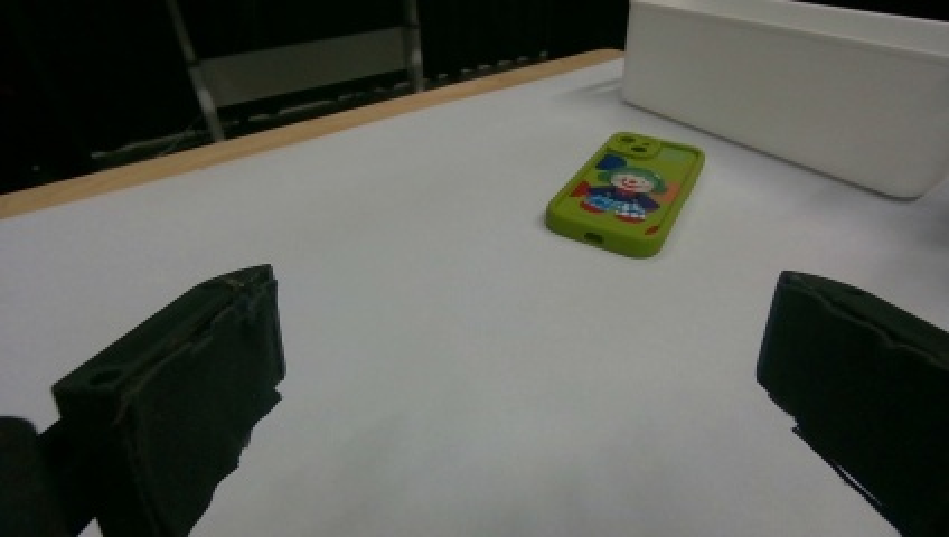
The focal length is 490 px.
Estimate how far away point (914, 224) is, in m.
0.316
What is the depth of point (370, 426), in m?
0.202
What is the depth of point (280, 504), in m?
0.176
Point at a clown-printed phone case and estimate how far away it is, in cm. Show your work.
Position in the image: (614, 209)
Edges: (575, 173), (679, 208)
Span in pixels = √((679 − 575)² + (208 − 173)²) = 110 px
True span ≈ 7.5 cm
Distance = focal length × true span ÷ span in pixels = 490 × 7.5 ÷ 110 = 33.4 cm
